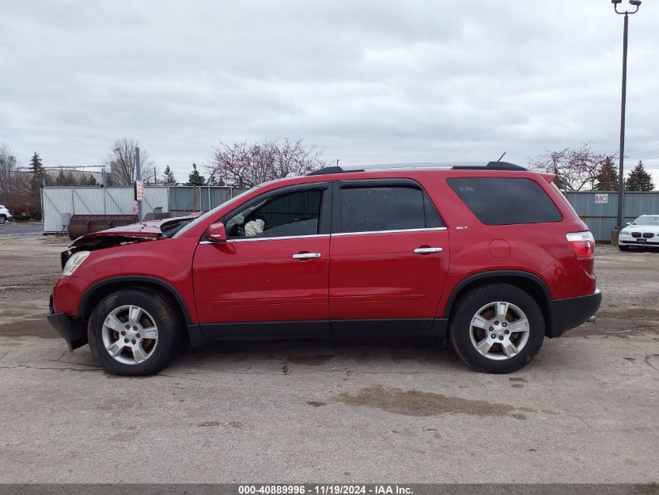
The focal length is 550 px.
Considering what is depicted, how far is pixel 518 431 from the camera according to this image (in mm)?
3656

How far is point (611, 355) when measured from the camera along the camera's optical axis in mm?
5443

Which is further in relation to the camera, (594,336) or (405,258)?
(594,336)

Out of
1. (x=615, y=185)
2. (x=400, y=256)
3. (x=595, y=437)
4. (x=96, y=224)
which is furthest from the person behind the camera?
(x=615, y=185)

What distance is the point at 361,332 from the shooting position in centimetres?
481

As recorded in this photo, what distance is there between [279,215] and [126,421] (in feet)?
6.73

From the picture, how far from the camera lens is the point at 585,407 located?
160 inches

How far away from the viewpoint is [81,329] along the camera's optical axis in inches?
192

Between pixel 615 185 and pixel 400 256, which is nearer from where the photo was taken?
pixel 400 256

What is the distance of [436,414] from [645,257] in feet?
51.0

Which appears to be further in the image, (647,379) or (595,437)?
(647,379)

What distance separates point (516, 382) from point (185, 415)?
2692 millimetres

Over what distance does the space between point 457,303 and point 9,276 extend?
1067cm

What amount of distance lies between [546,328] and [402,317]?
1312 mm

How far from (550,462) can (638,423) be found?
0.98 metres

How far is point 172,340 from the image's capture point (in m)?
4.73

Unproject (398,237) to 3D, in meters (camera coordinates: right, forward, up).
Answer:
(0.59, 4.70, 0.09)

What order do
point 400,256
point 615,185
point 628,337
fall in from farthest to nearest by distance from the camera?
1. point 615,185
2. point 628,337
3. point 400,256

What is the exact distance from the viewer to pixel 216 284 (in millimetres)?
4672

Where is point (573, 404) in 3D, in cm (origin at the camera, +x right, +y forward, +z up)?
(183, 413, -118)

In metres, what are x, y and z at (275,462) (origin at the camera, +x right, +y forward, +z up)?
(-0.32, 3.23, -1.27)

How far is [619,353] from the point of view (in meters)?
5.50

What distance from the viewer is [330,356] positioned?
543 cm
